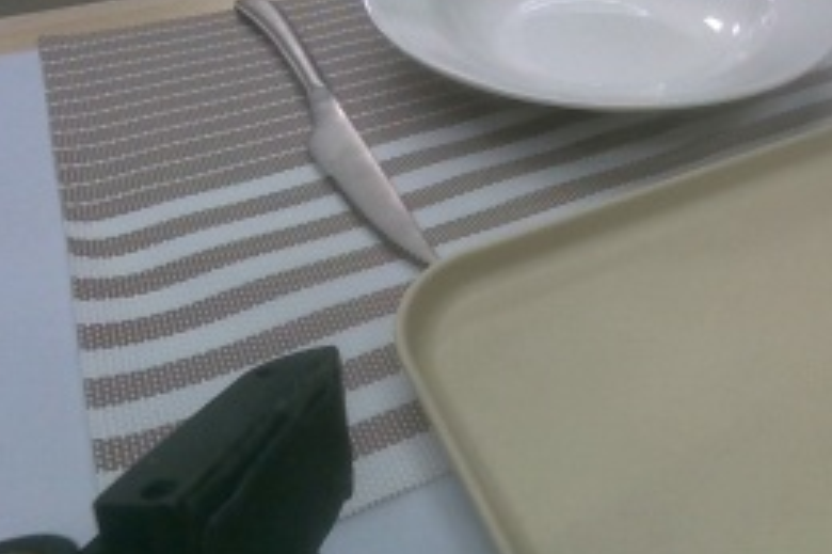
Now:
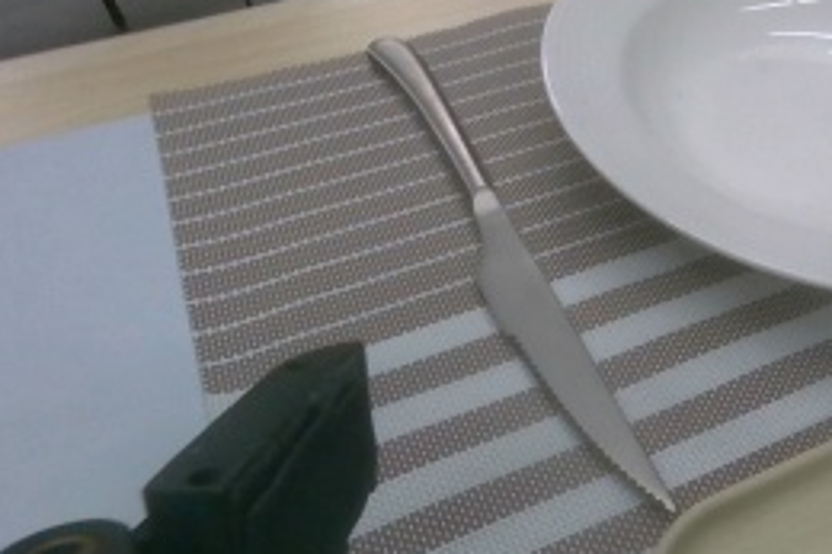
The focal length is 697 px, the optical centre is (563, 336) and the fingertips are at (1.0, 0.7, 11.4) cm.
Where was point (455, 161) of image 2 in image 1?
[299, 73]
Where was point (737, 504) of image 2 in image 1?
[490, 257]
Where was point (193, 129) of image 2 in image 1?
[76, 59]
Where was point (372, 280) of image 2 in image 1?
[220, 151]
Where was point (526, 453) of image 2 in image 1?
[332, 249]
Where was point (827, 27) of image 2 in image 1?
out of view
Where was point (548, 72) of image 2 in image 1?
out of view
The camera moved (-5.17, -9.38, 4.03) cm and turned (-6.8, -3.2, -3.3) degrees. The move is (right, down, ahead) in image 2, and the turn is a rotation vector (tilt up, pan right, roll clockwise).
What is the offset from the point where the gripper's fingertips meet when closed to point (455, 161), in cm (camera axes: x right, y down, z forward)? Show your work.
Same point in image 1: (299, 73)
Lens distortion: small
Without the rotation = (299, 73) rotated by (6.8, 3.2, 3.3) degrees = (348, -35)
Parallax in y = -35 − 161 = -196 px
Pixels from centre = -35 − 336 = -371 px
Depth = (focal length × move down − pixels from centre × move ahead) ÷ parallax = (697 × (-9.38) − (-371) × 4.03) ÷ (-196) = (-6537.86 − (-1495.13)) ÷ (-196) = -5042.73 ÷ (-196) = 25.7 cm
Right of the camera = (x − centre x) × depth ÷ focal length = (455 − 563) × 25.7 ÷ 697 = -4.0 cm
Down from the camera = (y − centre y) × depth ÷ focal length = (161 − 336) × 25.7 ÷ 697 = -6.5 cm
From the fingertips = (right, down, depth) − fingertips = (-4.0, -6.5, 25.7) − (1.0, 0.7, 11.4) = (-5.0, -7.2, 14.3) cm
Between the fingers? no
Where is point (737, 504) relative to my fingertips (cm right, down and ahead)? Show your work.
Same point in image 1: (490, 257)
Lens distortion: small
Without the rotation = (490, 257) rotated by (6.8, 3.2, 3.3) degrees = (535, 169)
Parallax in y = 169 − 504 = -335 px
Pixels from centre = 169 − 336 = -167 px
Depth = (focal length × move down − pixels from centre × move ahead) ÷ parallax = (697 × (-9.38) − (-167) × 4.03) ÷ (-335) = (-6537.86 − (-673.01)) ÷ (-335) = -5864.85 ÷ (-335) = 17.5 cm
Right of the camera = (x − centre x) × depth ÷ focal length = (737 − 563) × 17.5 ÷ 697 = 4.4 cm
Down from the camera = (y − centre y) × depth ÷ focal length = (504 − 336) × 17.5 ÷ 697 = 4.2 cm
From the fingertips = (right, down, depth) − fingertips = (4.4, 4.2, 17.5) − (1.0, 0.7, 11.4) = (3.4, 3.5, 6.1) cm
Between the fingers? no
